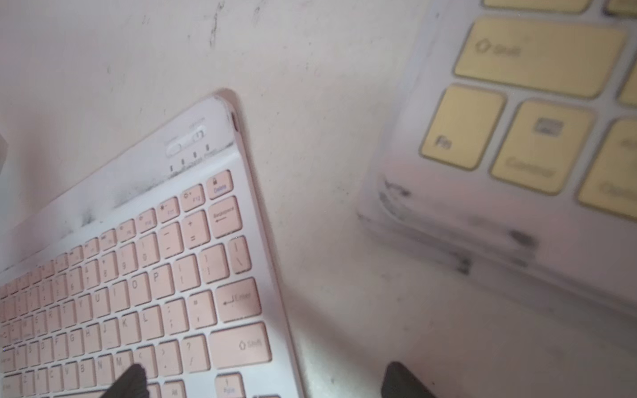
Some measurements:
Need depth of the surface at (424, 108) from the camera. Answer: 10.0 centimetres.
Depth check: is the surface at (354, 96) in front of the surface at (54, 273) from the camera's point of view? Yes or no? Answer: Yes.
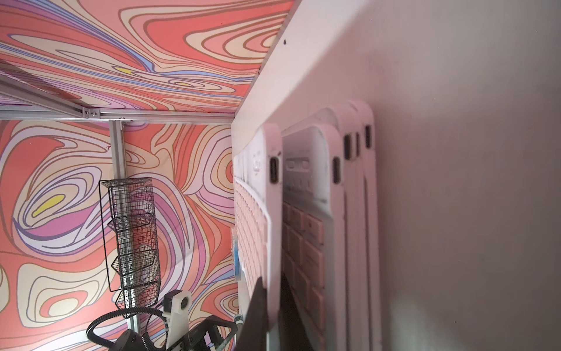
Need depth of the surface at (85, 91) from the camera. Answer: 48.1 centimetres.
Depth check: is the surface at (163, 235) in front of the surface at (393, 299) from the camera's point of view? Yes or no? Answer: No.
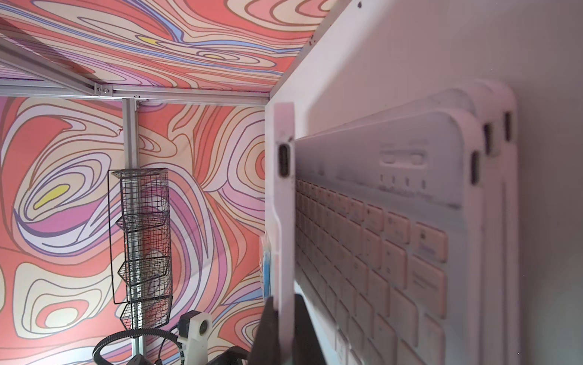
Need depth of the surface at (328, 361) from the camera. Answer: 17.9 centimetres.
Depth check: is the surface at (12, 191) in front of the surface at (410, 38) from the camera's point of view? Yes or no? Answer: No.
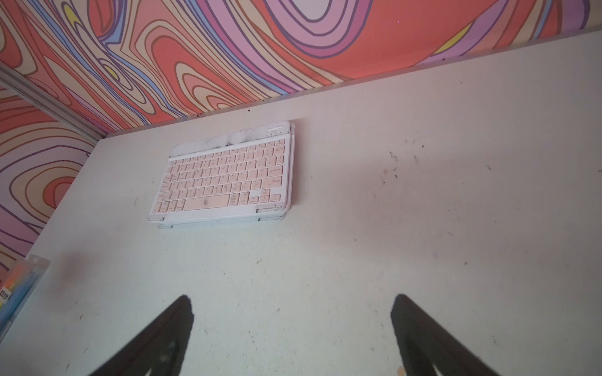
Need depth of the surface at (176, 38) from the camera. Answer: 40.6 centimetres.
Depth check: is the surface at (76, 106) in front of the surface at (375, 82) from the camera's point of view? Yes or no? Answer: No.
